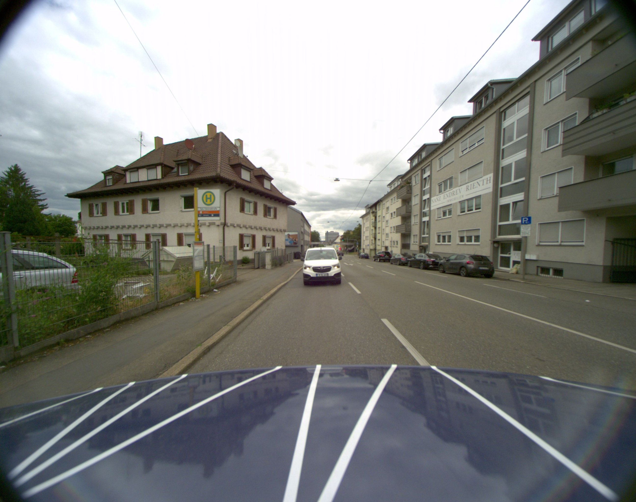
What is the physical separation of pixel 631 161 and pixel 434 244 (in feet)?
52.6

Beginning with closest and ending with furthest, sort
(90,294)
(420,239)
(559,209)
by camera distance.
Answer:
1. (90,294)
2. (559,209)
3. (420,239)

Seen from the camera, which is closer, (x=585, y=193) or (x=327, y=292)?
(x=327, y=292)

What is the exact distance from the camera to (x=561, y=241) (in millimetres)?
12183

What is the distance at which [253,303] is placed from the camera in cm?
697

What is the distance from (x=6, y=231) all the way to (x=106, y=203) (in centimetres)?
1304

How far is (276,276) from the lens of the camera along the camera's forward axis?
47.0ft

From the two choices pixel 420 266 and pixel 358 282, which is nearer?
pixel 358 282

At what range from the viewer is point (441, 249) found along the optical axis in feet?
79.7

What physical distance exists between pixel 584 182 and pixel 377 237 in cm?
4158

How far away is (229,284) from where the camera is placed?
374 inches

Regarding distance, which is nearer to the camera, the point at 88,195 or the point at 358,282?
the point at 358,282

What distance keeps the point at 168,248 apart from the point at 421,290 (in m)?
15.5

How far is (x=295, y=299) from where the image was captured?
804cm

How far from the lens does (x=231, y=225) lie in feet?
55.6

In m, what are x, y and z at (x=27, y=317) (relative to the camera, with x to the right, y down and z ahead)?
(-4.10, 0.90, 3.14)

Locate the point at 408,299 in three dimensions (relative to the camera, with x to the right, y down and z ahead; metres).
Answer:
(2.99, 1.53, 7.48)

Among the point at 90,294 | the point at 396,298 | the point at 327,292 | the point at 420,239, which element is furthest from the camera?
the point at 420,239

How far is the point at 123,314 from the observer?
4.60m

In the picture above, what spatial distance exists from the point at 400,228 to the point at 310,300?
30312 millimetres

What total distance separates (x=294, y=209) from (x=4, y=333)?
4132 centimetres

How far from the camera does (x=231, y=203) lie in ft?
54.8

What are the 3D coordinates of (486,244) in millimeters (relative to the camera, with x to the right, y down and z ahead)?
(13204, -730, 17645)
